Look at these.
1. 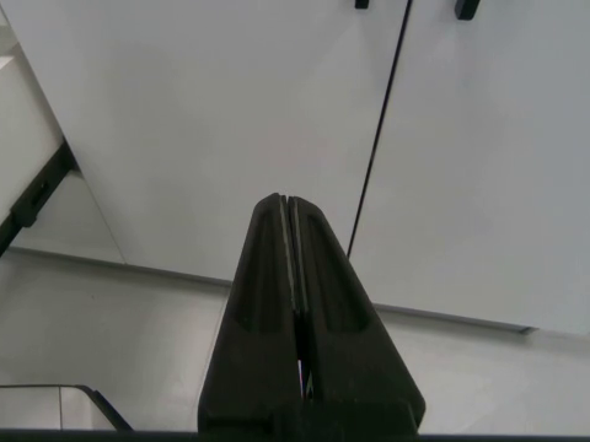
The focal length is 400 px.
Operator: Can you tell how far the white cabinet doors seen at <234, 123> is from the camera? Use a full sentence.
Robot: The z-distance from the camera to the white cabinet doors seen at <234, 123> is 17.1 inches.
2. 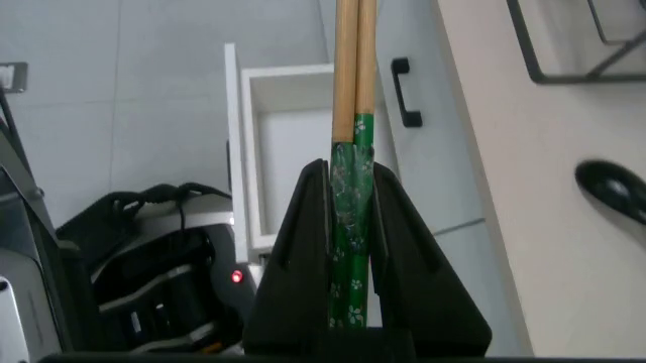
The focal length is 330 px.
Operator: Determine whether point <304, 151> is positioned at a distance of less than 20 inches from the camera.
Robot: Nope
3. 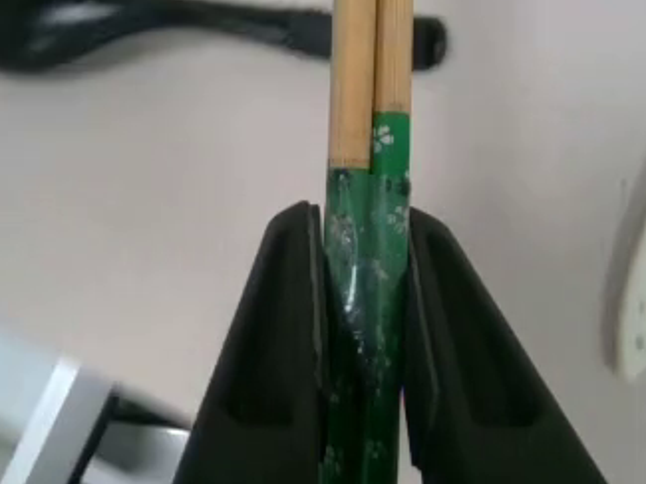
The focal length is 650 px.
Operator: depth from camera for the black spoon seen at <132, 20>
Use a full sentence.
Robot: The distance from the camera to the black spoon seen at <132, 20> is 8.7 inches.
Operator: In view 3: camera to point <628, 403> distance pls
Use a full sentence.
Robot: The distance from the camera to point <628, 403> is 9.2 inches.
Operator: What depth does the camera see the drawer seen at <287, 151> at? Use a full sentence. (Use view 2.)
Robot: From the lens, the drawer seen at <287, 151> is about 27.0 inches away.
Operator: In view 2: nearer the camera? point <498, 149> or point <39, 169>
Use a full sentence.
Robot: When point <498, 149> and point <39, 169> are compared by distance to the camera, the closer is point <498, 149>.
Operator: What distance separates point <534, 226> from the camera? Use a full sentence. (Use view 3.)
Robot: Point <534, 226> has a depth from the camera of 9.4 inches.
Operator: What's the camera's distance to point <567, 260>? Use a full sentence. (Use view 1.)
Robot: Judging by eye, point <567, 260> is 20.3 inches from the camera.
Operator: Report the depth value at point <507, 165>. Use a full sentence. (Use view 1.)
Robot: The distance from the camera to point <507, 165> is 16.7 inches.
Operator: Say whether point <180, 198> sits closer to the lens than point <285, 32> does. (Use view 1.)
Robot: Nope
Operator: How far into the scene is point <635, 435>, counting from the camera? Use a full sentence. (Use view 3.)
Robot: The depth of point <635, 435> is 9.2 inches.
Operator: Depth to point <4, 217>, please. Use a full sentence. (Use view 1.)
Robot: Seen from the camera, point <4, 217> lies at a depth of 16.8 inches.
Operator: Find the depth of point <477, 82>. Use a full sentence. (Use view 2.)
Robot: Point <477, 82> appears at a camera distance of 12.0 inches.
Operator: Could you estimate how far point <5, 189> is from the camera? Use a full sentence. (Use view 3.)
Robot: Point <5, 189> sits 9.0 inches from the camera.
